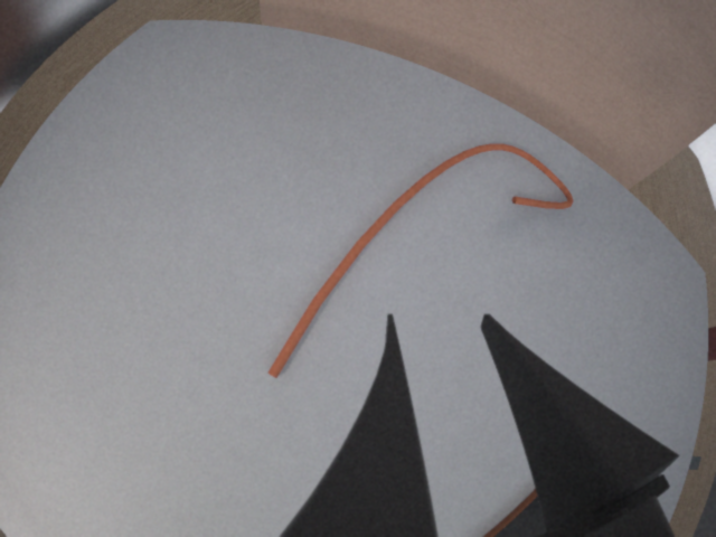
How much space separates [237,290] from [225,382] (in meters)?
0.059

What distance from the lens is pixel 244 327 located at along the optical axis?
6.94 inches

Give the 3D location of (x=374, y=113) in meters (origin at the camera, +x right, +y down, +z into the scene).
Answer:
(0.014, -0.136, 0.240)

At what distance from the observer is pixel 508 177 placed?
0.778 feet

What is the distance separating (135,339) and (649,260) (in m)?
0.513

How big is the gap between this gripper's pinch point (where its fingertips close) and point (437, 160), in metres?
0.156

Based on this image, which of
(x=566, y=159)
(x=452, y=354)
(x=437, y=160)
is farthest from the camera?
(x=566, y=159)

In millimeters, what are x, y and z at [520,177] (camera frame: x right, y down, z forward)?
(150, -84, 240)

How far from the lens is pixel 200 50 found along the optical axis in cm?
25.4

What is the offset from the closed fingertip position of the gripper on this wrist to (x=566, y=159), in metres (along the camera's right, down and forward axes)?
(0.194, -0.144, 0.132)

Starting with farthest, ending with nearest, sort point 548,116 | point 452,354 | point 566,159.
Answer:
point 548,116 → point 566,159 → point 452,354

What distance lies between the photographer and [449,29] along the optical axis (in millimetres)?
447

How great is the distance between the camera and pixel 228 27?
273 millimetres

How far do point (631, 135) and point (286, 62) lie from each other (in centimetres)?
71.0

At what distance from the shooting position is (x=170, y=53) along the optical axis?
9.89 inches

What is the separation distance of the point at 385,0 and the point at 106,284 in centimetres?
65.6

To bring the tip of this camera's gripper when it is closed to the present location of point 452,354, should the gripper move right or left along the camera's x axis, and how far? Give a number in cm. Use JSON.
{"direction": "right", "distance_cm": 2.6}

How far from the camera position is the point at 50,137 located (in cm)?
20.2

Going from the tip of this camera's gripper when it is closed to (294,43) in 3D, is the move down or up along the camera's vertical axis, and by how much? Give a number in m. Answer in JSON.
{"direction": "up", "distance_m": 0.277}

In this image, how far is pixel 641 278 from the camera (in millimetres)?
230

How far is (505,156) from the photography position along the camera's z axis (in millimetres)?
245

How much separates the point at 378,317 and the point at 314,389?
2.38 inches

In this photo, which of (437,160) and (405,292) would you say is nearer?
(405,292)

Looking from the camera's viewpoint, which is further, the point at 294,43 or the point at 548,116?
the point at 548,116

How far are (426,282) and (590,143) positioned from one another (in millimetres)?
663

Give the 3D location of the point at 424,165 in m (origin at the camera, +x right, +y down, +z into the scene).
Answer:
(0.054, -0.083, 0.228)

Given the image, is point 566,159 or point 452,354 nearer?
point 452,354
